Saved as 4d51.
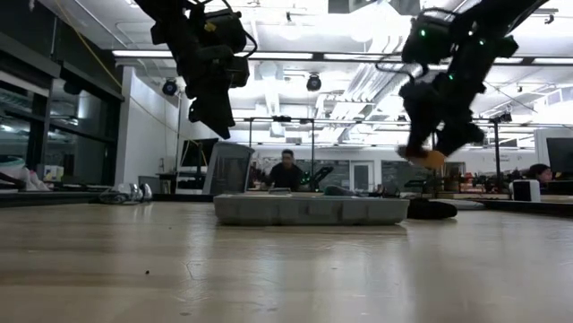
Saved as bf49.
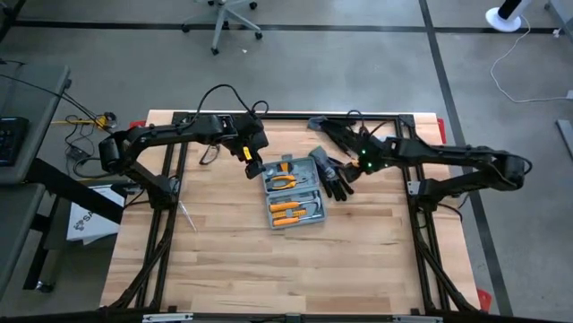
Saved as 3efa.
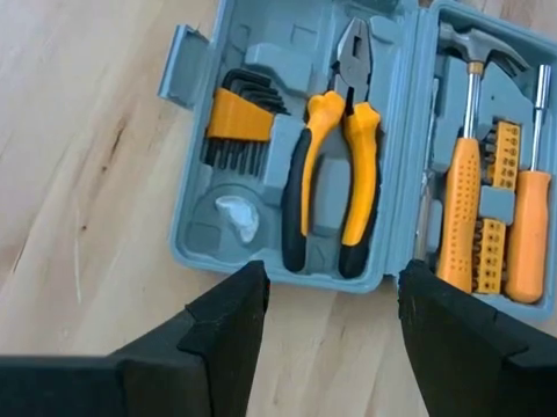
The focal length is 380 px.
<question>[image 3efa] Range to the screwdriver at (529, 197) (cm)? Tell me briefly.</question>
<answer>Depth: 25.0 centimetres.</answer>
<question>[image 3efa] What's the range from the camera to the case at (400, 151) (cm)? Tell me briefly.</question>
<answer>Roughly 23.2 centimetres from the viewpoint.</answer>
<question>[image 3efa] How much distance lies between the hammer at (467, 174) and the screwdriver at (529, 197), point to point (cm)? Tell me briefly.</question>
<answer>5.3 centimetres or so.</answer>
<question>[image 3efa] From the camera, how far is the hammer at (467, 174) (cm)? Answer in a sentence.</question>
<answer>It's 23.9 centimetres away.</answer>
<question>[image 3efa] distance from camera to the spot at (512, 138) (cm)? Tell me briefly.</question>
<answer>Around 25.7 centimetres.</answer>
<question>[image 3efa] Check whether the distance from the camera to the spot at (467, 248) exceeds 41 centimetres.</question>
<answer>No.</answer>
